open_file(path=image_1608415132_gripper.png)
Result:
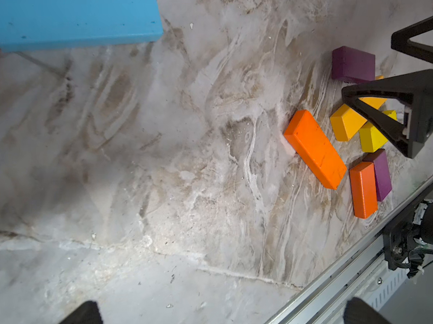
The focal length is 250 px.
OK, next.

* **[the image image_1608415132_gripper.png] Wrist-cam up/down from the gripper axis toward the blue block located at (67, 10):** Up
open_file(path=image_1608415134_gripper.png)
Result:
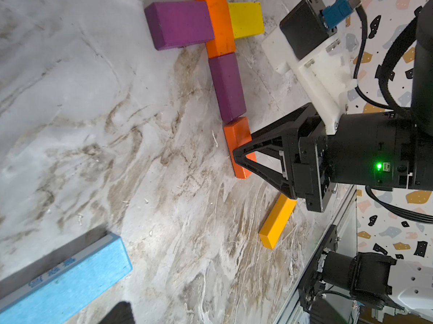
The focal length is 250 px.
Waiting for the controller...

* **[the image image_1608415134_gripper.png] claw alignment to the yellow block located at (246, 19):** Right by 27 mm and up by 107 mm
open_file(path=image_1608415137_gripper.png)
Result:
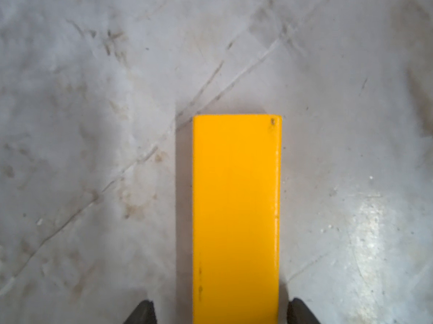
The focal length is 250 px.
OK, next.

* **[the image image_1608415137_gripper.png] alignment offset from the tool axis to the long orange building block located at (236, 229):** Right by 5 mm and up by 36 mm
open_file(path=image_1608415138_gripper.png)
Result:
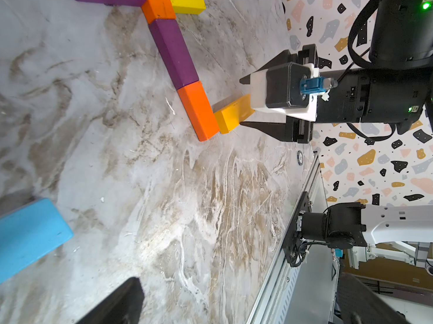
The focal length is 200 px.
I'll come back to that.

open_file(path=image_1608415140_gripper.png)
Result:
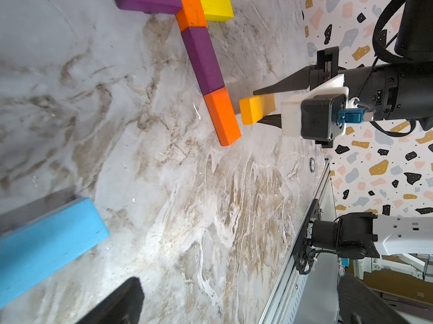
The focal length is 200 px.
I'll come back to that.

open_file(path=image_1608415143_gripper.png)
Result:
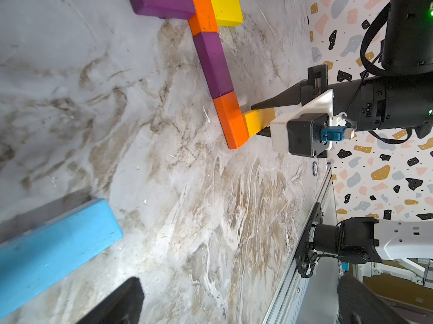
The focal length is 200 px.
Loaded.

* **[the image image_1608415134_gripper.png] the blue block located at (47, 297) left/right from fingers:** Left by 102 mm
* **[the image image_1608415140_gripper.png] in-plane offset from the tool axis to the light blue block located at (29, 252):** Left by 111 mm and up by 6 mm
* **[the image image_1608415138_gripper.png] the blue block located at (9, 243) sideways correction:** Left by 126 mm
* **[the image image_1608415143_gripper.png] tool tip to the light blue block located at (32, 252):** 108 mm
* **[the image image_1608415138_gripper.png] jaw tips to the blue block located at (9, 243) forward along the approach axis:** 17 mm
